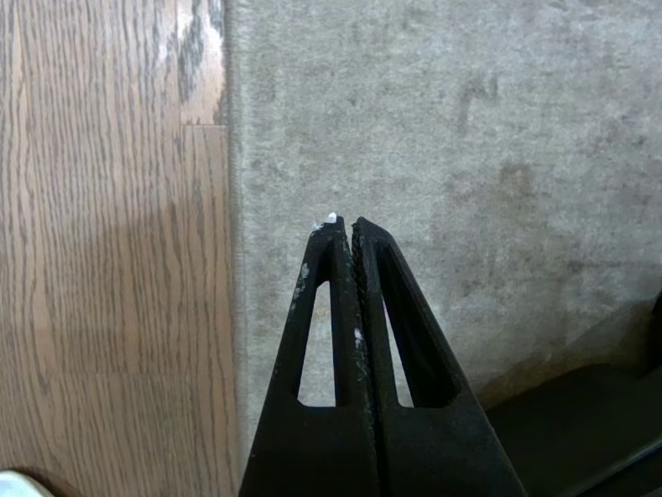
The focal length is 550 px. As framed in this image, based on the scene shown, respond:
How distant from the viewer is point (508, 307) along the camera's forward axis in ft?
1.64

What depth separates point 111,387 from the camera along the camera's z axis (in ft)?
1.69

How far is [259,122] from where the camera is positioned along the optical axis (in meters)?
0.45

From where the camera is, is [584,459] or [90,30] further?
[90,30]

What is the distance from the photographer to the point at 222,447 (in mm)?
538

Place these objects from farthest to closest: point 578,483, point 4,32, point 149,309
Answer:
1. point 149,309
2. point 4,32
3. point 578,483

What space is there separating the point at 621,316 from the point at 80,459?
542 millimetres

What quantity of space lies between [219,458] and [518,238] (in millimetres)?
358

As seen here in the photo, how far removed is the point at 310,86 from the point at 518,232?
0.709ft

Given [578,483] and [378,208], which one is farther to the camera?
[378,208]

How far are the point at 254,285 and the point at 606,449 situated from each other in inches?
11.50

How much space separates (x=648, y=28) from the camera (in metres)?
0.44

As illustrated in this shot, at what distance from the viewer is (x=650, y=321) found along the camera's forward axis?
0.51m

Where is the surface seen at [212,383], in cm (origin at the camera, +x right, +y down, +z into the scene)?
(-11.8, 13.0, 51.7)

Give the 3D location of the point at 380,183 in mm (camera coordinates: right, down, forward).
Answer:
(38, -54, 464)

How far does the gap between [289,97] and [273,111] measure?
0.02 metres

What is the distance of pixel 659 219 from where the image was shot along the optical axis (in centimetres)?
48.4

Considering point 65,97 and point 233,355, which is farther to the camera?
point 233,355

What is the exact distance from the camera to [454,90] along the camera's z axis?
0.45 m

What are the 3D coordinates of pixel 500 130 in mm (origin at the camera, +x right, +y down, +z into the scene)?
(135, -95, 457)

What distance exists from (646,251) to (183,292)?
41.0cm

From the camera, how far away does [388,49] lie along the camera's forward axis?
1.429 ft

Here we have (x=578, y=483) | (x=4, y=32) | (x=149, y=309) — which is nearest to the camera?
(x=578, y=483)
